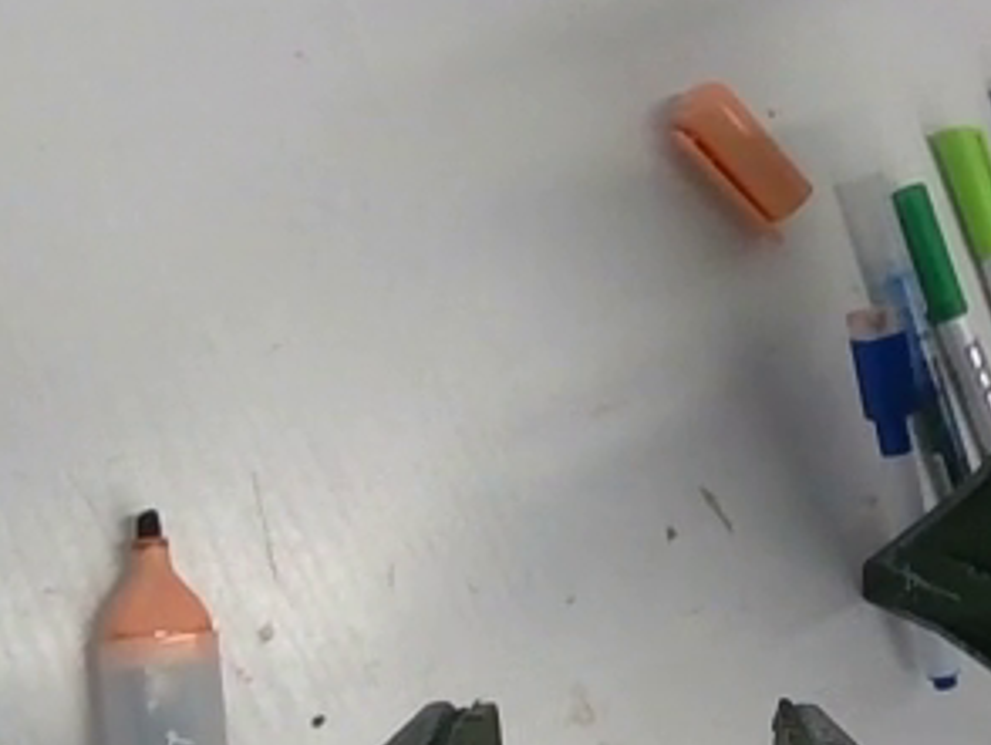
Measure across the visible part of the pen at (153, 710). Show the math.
True size ≈ 2.2 cm
Edge pixels: (101, 716), (219, 704)
Apparent size = sqrt((219 - 101)^2 + (716 - 704)^2) = 119 px
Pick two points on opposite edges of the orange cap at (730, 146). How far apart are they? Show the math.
True size ≈ 4.1 cm
Edge pixels: (684, 95), (790, 213)
Apparent size = sqrt((790 - 684)^2 + (213 - 95)^2) = 159 px
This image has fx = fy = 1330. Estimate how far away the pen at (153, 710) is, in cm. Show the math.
Distance = focal length * true size / apparent size = 1330 * 2.2 / 119 = 24.6 cm
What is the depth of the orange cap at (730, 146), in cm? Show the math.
Distance = focal length * true size / apparent size = 1330 * 4.1 / 159 = 34.3 cm
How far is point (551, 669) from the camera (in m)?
0.325
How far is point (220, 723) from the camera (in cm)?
27.3
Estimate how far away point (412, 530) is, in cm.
30.8
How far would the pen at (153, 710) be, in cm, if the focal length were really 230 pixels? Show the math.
Distance = focal length * true size / apparent size = 230 * 2.2 / 119 = 4.3 cm
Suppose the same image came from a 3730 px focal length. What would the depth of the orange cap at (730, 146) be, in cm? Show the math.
Distance = focal length * true size / apparent size = 3730 * 4.1 / 159 = 96.2 cm
